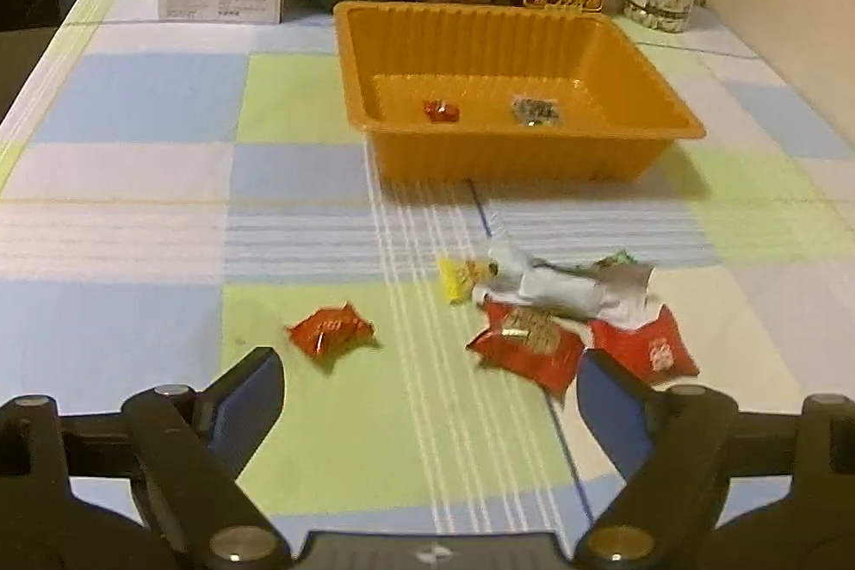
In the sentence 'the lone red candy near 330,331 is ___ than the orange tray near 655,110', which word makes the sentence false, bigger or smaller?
bigger
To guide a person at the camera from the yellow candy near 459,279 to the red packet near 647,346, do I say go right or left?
right
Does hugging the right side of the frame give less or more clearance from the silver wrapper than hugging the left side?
less
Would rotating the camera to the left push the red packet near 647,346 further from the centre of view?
yes
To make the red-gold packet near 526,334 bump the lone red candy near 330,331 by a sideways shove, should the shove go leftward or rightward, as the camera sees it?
leftward
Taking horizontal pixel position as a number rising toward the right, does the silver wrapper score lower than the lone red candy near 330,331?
no
